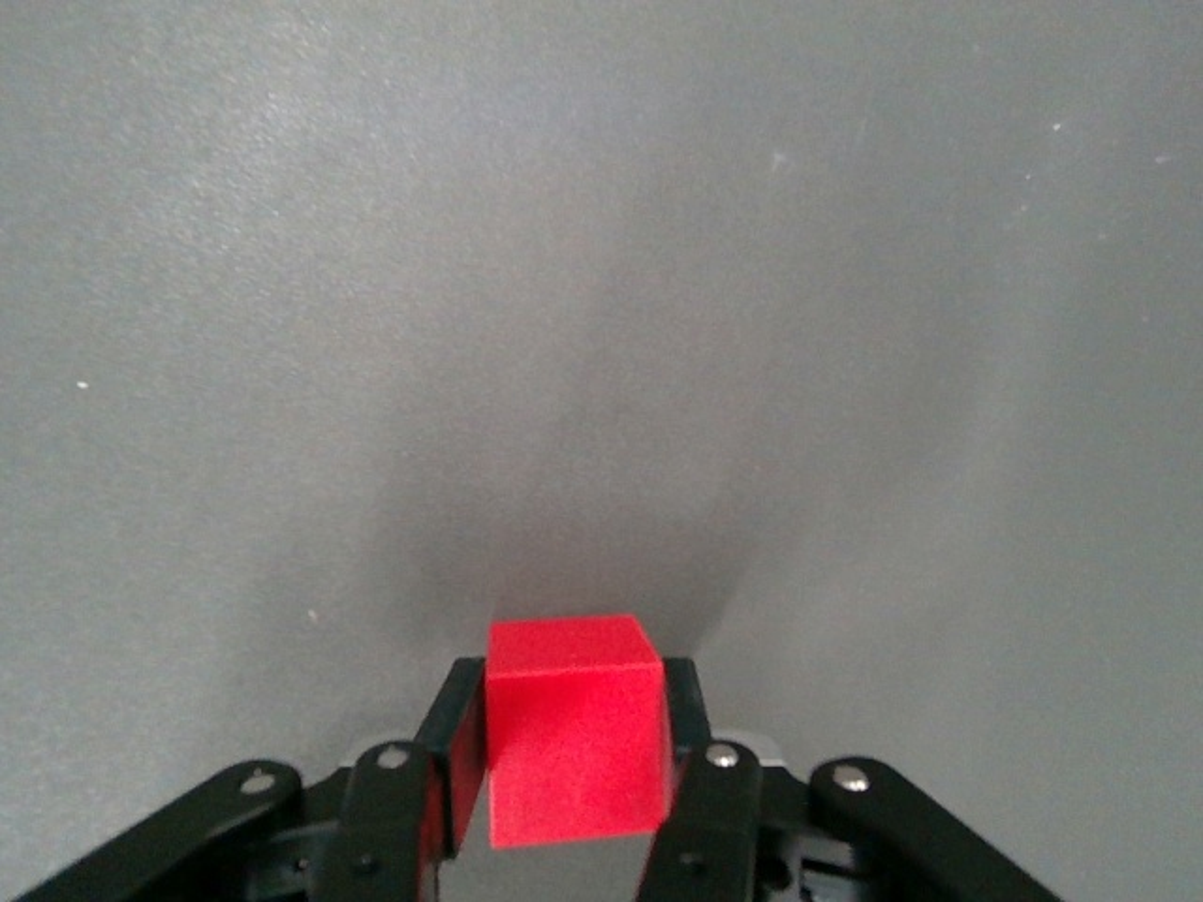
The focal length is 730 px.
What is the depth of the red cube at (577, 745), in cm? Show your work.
Real size ≈ 4.6 cm
Edges: (571, 619), (583, 839)
Apparent size = √((583 − 571)² + (839 − 619)²) = 220 px
Depth = focal length × real size / apparent size = 730 × 4.6 / 220 = 15.3 cm
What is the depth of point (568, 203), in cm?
16.8
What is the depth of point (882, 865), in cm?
9.3
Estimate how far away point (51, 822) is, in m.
0.148
